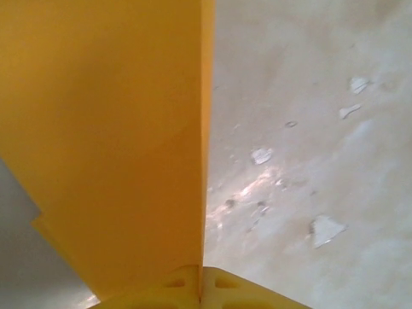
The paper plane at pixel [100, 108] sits 10 centimetres from the camera.
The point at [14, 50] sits 9 centimetres from the camera.
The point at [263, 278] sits 13 centimetres from the camera.
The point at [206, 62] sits 11 centimetres from the camera.
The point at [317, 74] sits 12 centimetres from the camera.
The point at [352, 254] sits 14 centimetres from the camera.
